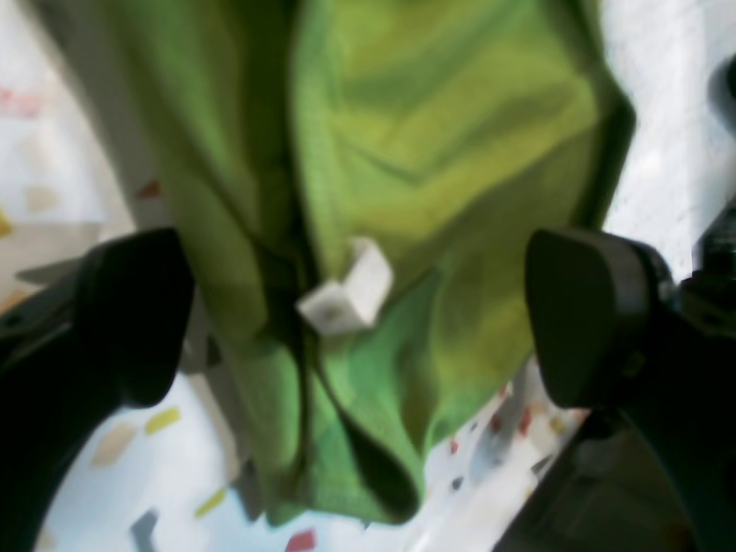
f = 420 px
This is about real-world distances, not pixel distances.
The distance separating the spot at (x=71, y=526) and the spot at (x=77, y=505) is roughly 0.5 cm.
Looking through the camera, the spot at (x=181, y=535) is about 10.8 cm away.
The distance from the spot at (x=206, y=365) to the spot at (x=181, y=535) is 4.8 cm.
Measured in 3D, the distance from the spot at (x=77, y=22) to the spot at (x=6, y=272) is 5.7 cm.
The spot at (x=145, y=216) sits 9.3 cm from the camera.
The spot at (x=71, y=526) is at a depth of 9.1 cm.
